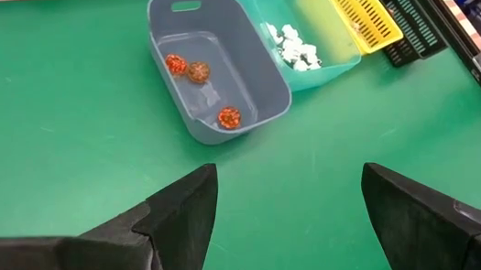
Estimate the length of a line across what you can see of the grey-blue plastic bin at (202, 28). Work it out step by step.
True span: about 11.0 cm
Opposite edges: (165, 81), (258, 35)
Span in the image = sqrt((258 - 165)^2 + (81 - 35)^2) = 104 px
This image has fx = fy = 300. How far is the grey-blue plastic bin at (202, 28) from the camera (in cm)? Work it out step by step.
Depth = focal length * true span / span in the image = 300 * 11.0 / 104 = 31.7 cm
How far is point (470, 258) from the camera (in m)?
0.058
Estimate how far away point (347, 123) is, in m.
0.422
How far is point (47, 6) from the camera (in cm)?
29.0
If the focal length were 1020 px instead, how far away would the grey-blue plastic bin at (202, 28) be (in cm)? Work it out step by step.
Depth = focal length * true span / span in the image = 1020 * 11.0 / 104 = 107.9 cm
